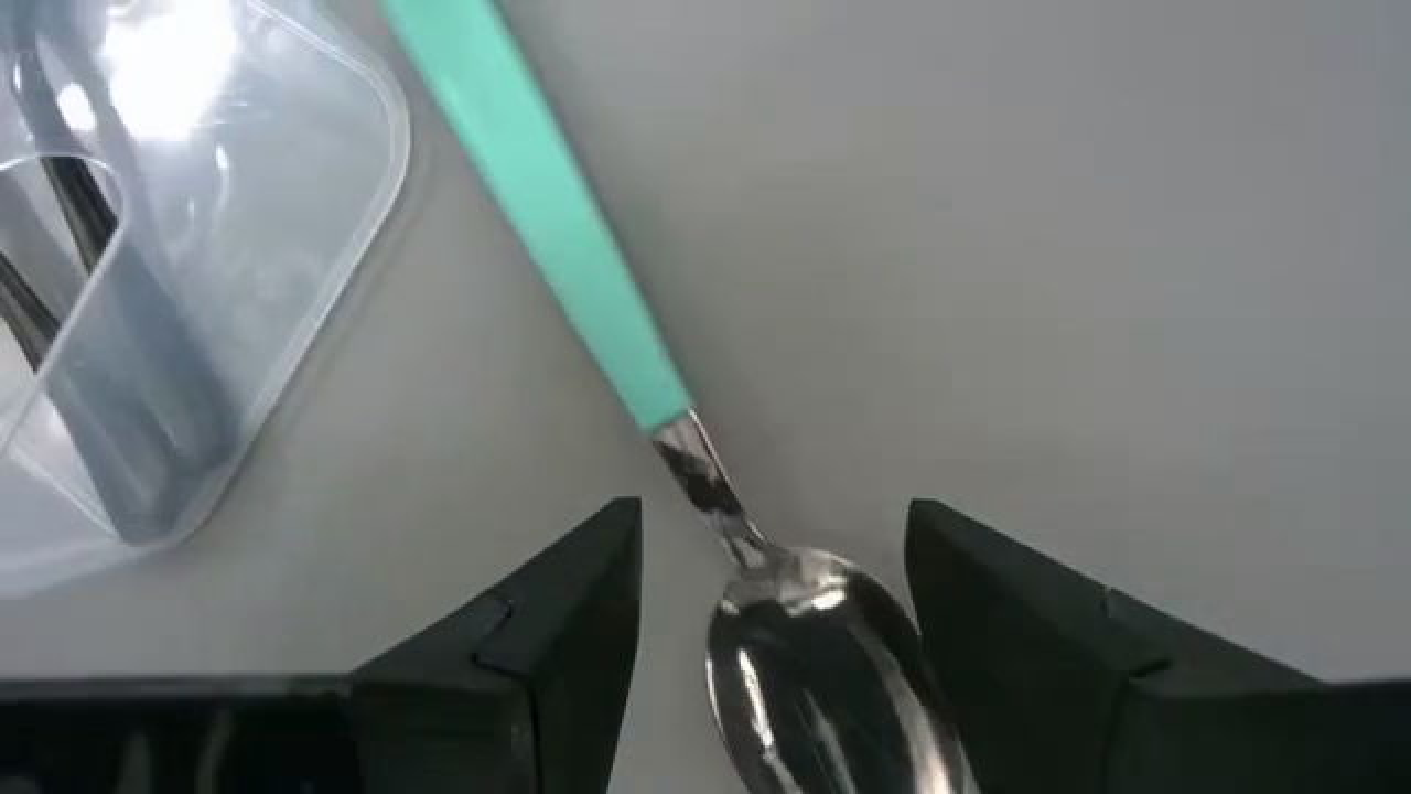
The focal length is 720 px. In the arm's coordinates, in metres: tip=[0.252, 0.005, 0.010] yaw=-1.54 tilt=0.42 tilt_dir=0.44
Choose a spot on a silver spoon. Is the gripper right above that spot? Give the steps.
Silver spoon: pixel (825, 702)
Going straight down, the gripper lands at: (786, 515)
Offset right in the picture ≈ 0.007 m
Offset up in the picture ≈ -0.027 m
Picture right, in the arm's axes = (cos(yaw), sin(yaw)) = (cos(-1.54), sin(-1.54)) = (0.031, -1.000)
Picture up, in the arm's axes = (-sin(yaw), cos(yaw)) = (1.000, 0.031)
Move = offset right * picture right + offset up * picture up = 0.007 * (0.031, -1.000) + (-0.027) * (1.000, 0.031) = (-0.027, -0.008) m
Target = tip + move = (0.252, 0.005) + (-0.027, -0.008) = (0.225, -0.003) m
Length of the move = sqrt((-0.027)^2 + (-0.008)^2) = 0.028 m
Lined up (within 0.02 m)? 0.028 >= 0.02, so no
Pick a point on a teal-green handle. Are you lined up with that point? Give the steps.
Teal-green handle: pixel (457, 43)
Going straight down, the gripper lands at: (786, 515)
Offset right in the picture ≈ -0.056 m
Offset up in the picture ≈ 0.085 m
Picture right, in the arm's axes = (cos(yaw), sin(yaw)) = (cos(-1.54), sin(-1.54)) = (0.031, -1.000)
Picture up, in the arm's axes = (-sin(yaw), cos(yaw)) = (1.000, 0.031)
Move = offset right * picture right + offset up * picture up = -0.056 * (0.031, -1.000) + 0.085 * (1.000, 0.031) = (0.083, 0.059) m
Target = tip + move = (0.252, 0.005) + (0.083, 0.059) = (0.335, 0.064) m
Length of the move = sqrt(0.083^2 + 0.059^2) = 0.102 m
Lined up (within 0.02 m)? 0.102 >= 0.02, so no
